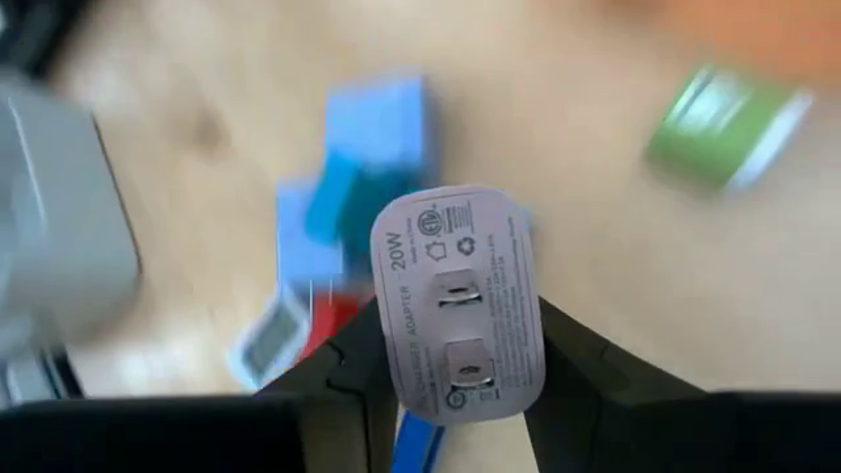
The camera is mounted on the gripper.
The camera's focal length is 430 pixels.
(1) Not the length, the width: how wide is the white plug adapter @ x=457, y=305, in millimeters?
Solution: about 26 mm
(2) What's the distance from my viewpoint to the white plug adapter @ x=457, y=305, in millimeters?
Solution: about 72 mm
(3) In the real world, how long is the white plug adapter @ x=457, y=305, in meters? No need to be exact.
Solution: about 0.04 m
